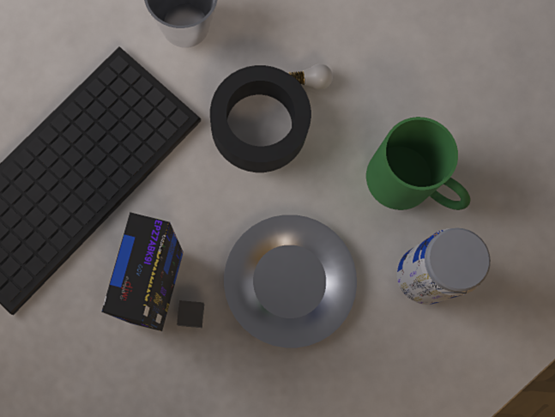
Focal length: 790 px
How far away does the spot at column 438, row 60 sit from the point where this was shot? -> 37.4in
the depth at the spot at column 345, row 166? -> 36.1in
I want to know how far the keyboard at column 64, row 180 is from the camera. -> 34.6in
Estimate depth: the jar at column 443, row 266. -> 29.8in
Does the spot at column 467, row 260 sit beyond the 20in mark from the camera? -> yes
